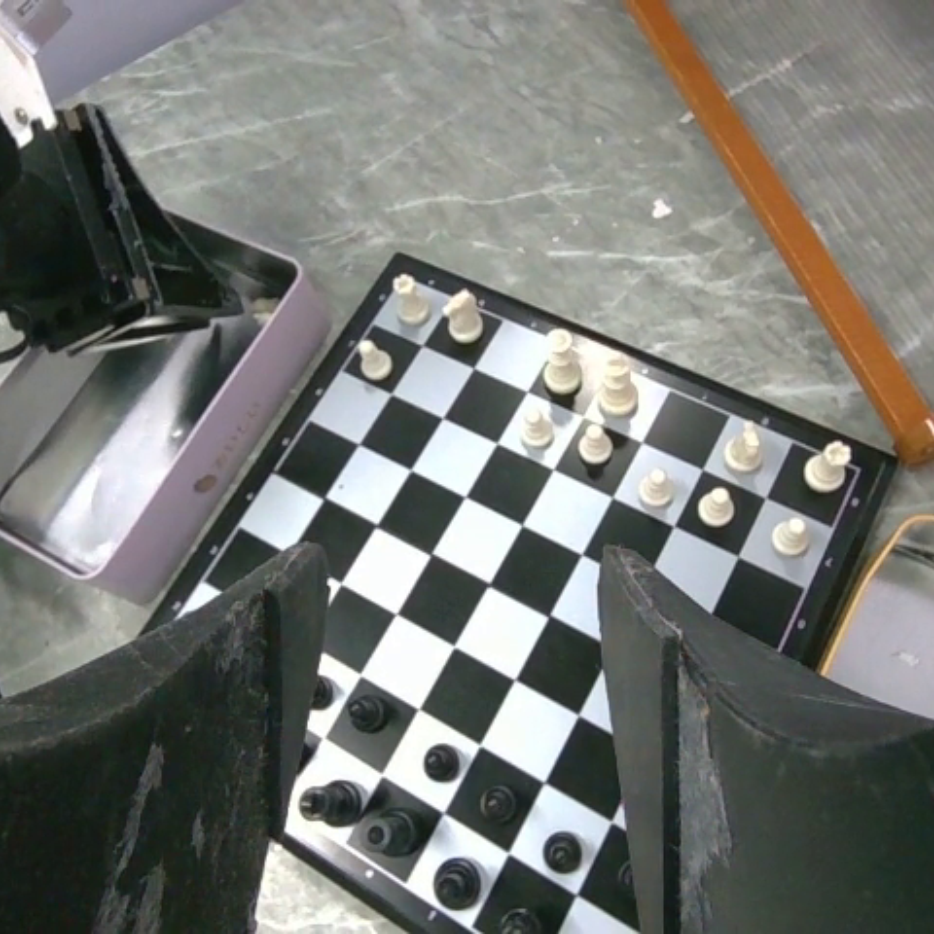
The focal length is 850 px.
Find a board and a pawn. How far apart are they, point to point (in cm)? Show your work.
Board: at (464, 520), depth ≈ 40.6 cm
Pawn: at (717, 506), depth ≈ 37.9 cm
Offset across the image ≈ 11.5 cm
Depth offset = 40.6 − 37.9 = 2.7 cm
Distance = √(offset across the image² + depth offset²) = √(11.5² + 2.7²) = 11.8 cm
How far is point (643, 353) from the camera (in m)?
0.430
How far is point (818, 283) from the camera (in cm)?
42.3
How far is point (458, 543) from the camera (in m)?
0.402
